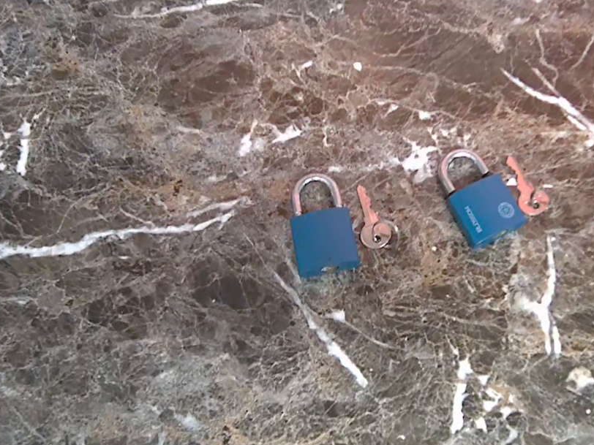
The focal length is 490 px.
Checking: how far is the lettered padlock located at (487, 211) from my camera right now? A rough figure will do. ~29 cm
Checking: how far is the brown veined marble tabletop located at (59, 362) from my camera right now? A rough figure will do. ~30 cm
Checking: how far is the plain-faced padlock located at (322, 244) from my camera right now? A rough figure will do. ~30 cm
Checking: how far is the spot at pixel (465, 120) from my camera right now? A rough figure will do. ~33 cm
